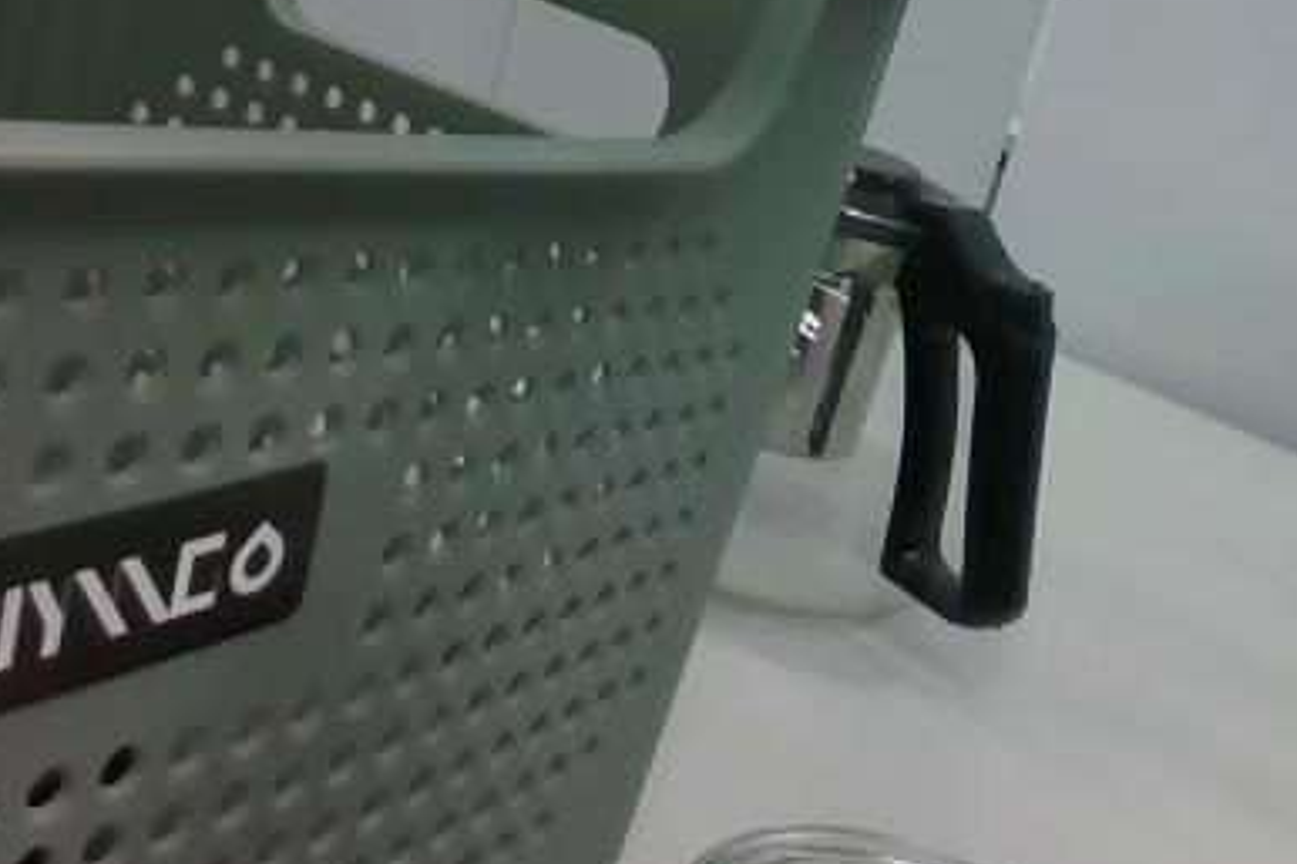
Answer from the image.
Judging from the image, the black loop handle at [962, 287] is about 10.8 cm long.
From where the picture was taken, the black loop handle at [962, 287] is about 53.2 cm away.
